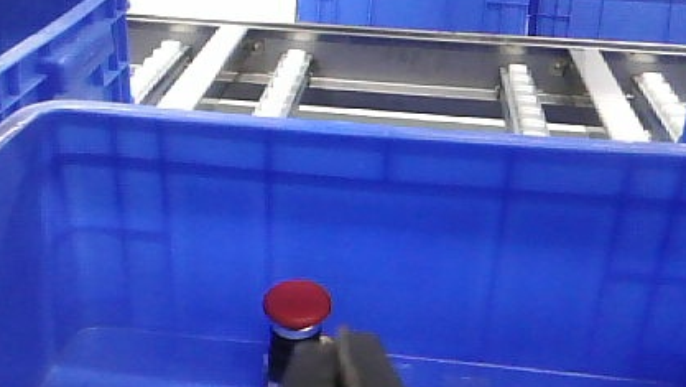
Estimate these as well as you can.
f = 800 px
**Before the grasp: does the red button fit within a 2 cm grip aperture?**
no

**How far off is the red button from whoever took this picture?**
44.1 cm.

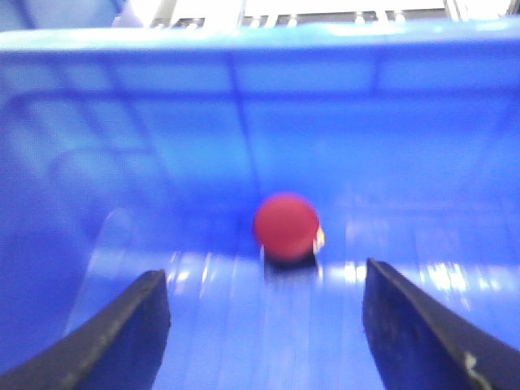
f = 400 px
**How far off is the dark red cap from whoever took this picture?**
22.1 cm.

